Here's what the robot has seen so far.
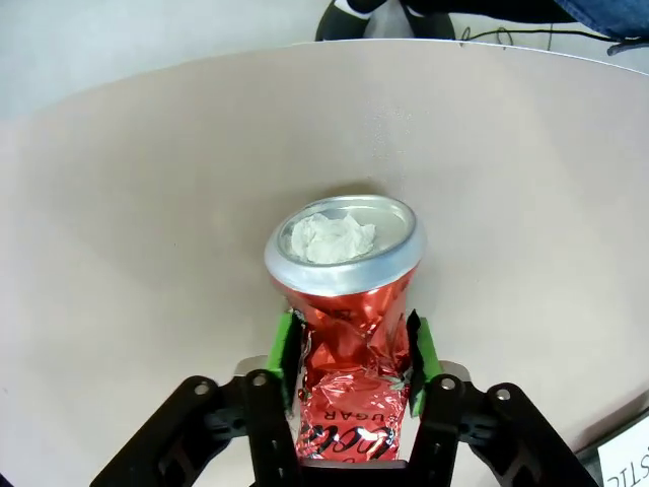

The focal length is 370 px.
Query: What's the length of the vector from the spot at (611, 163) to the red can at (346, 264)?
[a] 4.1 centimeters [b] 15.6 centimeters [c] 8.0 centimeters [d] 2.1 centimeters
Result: [b] 15.6 centimeters
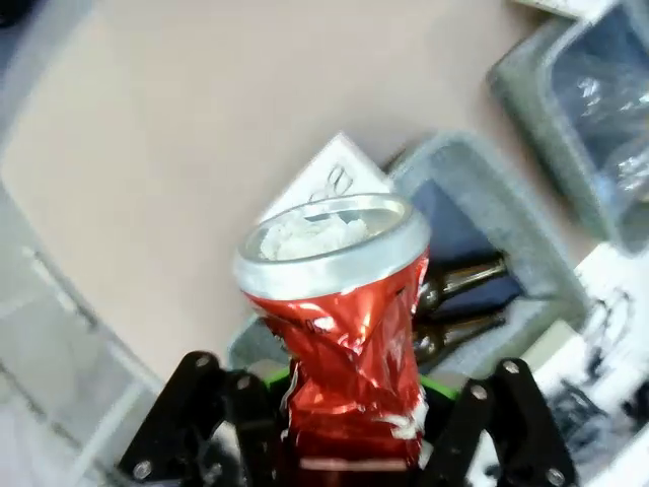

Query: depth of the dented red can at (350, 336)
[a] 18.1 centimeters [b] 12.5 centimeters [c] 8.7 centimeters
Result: [c] 8.7 centimeters
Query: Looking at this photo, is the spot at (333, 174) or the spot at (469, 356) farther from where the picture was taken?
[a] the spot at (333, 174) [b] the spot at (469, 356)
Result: [b] the spot at (469, 356)
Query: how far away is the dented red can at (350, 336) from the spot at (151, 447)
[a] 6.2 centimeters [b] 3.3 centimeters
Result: [a] 6.2 centimeters
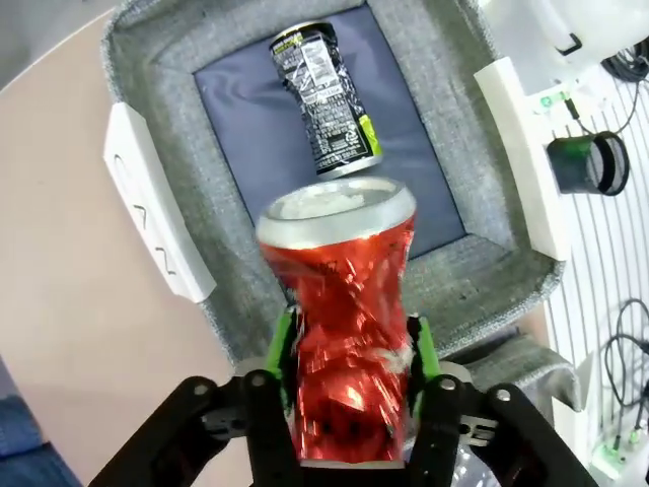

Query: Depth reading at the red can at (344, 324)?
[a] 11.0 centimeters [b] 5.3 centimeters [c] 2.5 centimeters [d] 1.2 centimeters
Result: [a] 11.0 centimeters
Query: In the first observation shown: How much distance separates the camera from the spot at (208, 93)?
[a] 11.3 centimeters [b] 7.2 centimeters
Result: [a] 11.3 centimeters
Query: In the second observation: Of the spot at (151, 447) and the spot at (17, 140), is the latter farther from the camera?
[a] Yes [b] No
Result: [a] Yes
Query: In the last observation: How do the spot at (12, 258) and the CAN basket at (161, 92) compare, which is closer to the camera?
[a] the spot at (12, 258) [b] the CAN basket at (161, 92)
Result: [b] the CAN basket at (161, 92)
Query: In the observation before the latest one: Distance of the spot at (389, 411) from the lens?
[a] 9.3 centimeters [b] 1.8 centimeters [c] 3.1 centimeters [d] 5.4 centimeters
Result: [a] 9.3 centimeters
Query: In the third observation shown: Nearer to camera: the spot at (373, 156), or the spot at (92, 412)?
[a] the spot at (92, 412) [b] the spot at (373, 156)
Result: [b] the spot at (373, 156)
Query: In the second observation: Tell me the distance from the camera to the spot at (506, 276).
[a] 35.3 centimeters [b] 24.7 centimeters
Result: [a] 35.3 centimeters
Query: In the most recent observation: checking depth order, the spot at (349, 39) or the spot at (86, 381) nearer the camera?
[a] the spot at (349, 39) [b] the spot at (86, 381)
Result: [a] the spot at (349, 39)
